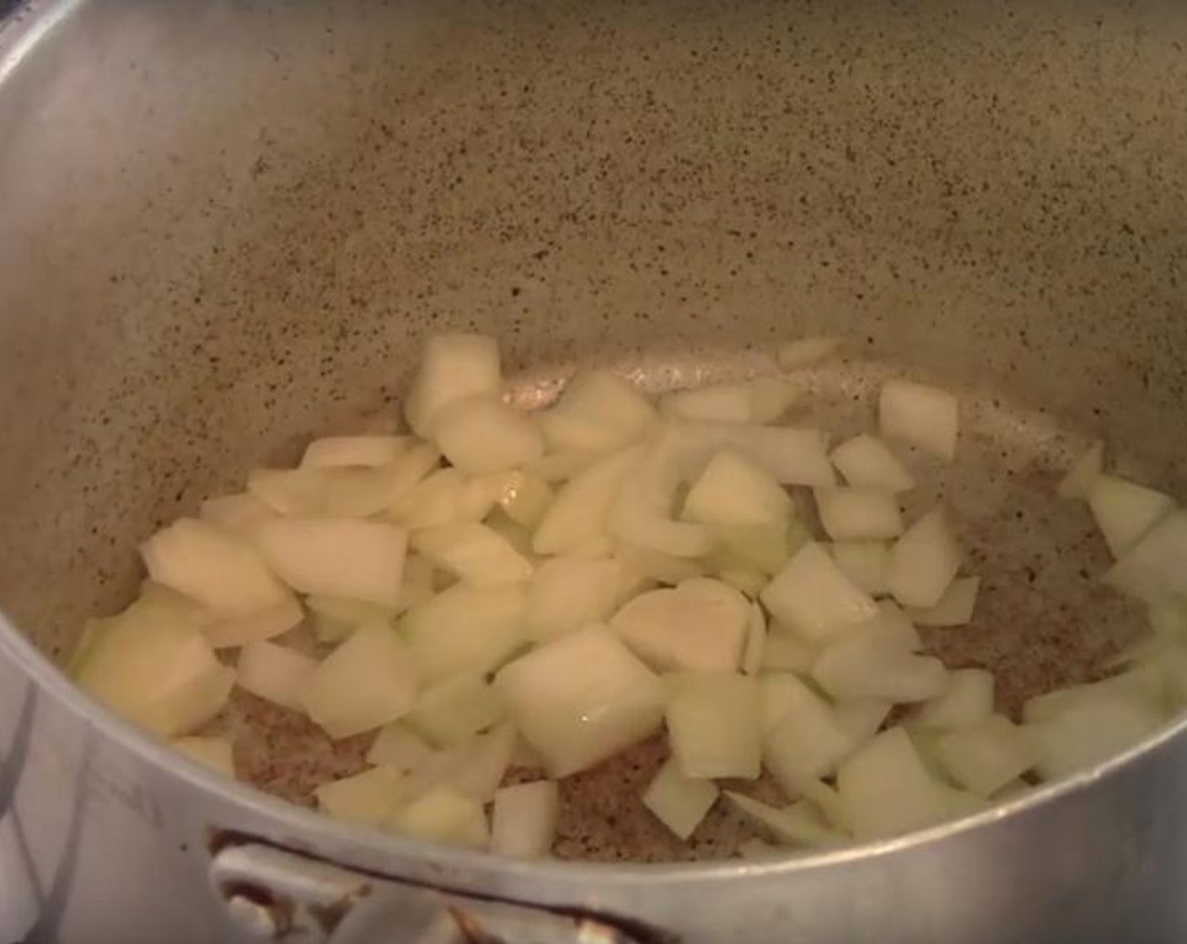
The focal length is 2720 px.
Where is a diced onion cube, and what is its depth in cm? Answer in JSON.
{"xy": [582, 699], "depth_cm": 32.4}
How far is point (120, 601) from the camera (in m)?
0.346
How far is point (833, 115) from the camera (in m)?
0.358
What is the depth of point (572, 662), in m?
0.324
